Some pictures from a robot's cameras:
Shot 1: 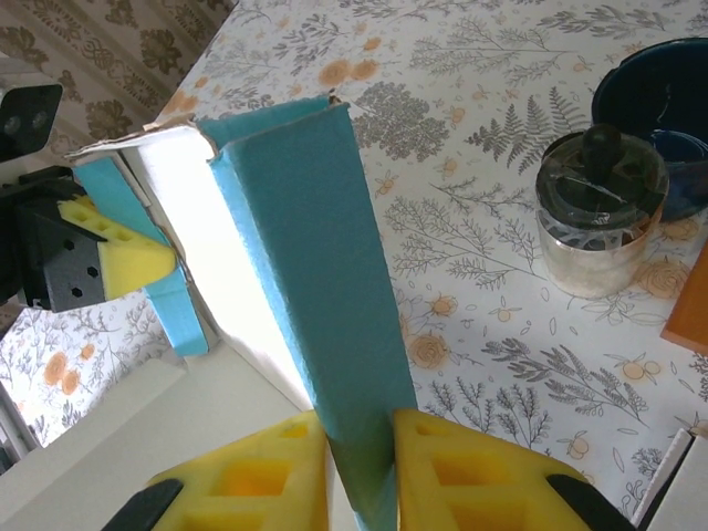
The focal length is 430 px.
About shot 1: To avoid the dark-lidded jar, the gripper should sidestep left.
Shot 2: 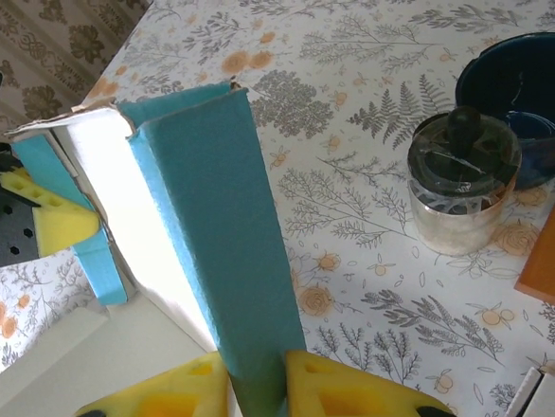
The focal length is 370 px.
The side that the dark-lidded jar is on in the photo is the right.
